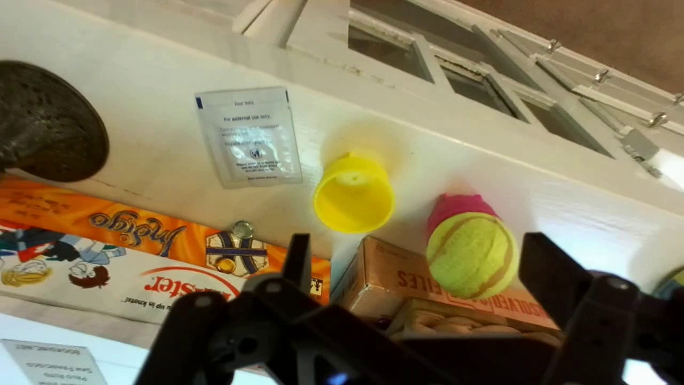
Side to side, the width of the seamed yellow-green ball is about 5.9 cm.
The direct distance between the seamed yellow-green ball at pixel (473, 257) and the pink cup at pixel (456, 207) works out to 4.5 cm.
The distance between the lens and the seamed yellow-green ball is 25.7 cm.
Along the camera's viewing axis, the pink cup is 28.8 cm out.
